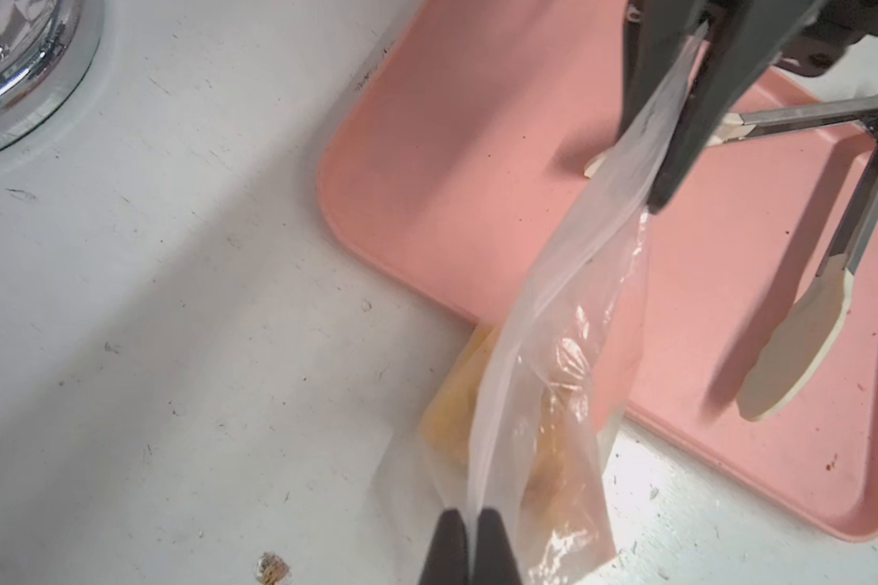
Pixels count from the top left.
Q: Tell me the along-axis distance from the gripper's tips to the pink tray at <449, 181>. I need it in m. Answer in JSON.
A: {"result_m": 0.170}
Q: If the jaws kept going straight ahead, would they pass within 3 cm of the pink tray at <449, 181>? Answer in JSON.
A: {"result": true}
